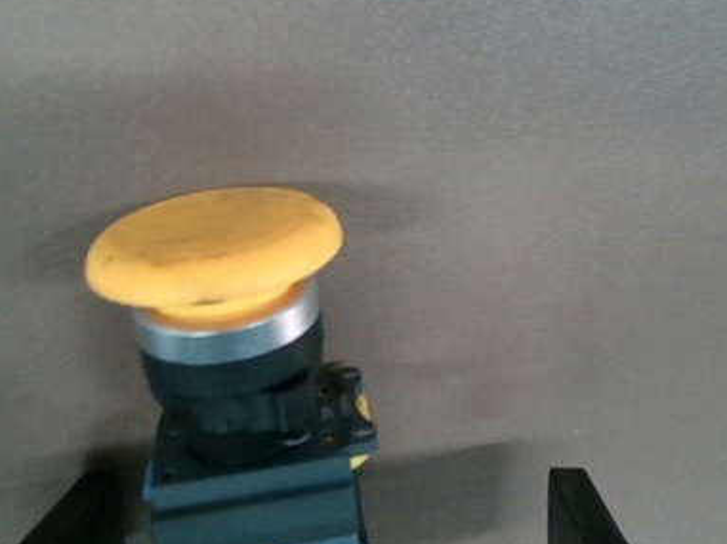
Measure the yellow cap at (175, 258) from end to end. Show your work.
True size ≈ 3.6 cm
Endpoints: (86, 258), (331, 258)
Size in pixels = 331 − 86 = 245 px
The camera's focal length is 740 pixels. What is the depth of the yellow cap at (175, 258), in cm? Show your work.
Depth = focal length × true size / size in pixels = 740 × 3.6 / 245 = 10.9 cm
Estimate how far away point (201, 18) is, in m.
0.123
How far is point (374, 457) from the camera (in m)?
0.152
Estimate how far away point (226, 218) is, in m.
0.117
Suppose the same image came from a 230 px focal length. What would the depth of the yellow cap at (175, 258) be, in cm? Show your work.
Depth = focal length × true size / size in pixels = 230 × 3.6 / 245 = 3.4 cm
